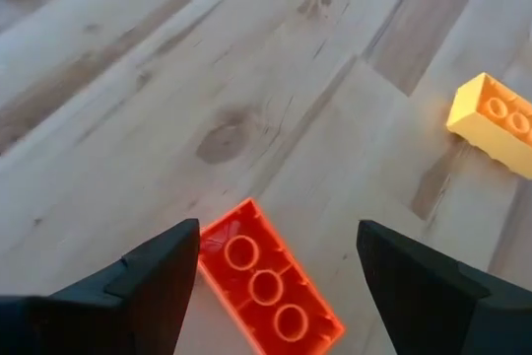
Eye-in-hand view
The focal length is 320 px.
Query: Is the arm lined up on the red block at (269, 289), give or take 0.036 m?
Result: yes
